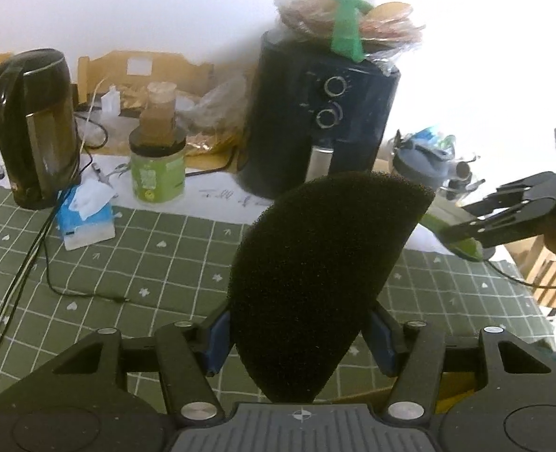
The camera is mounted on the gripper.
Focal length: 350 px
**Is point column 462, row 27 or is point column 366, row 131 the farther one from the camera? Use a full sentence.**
Comparing point column 462, row 27 with point column 366, row 131, the object at greater depth is point column 462, row 27.

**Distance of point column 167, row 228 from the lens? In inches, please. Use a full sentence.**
Point column 167, row 228 appears at a camera distance of 20.9 in.

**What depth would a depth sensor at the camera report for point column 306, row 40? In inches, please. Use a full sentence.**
Point column 306, row 40 appears at a camera distance of 18.4 in.

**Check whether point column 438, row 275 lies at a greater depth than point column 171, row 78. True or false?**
False

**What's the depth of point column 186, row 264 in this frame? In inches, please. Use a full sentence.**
The estimated depth of point column 186, row 264 from the camera is 19.0 in.

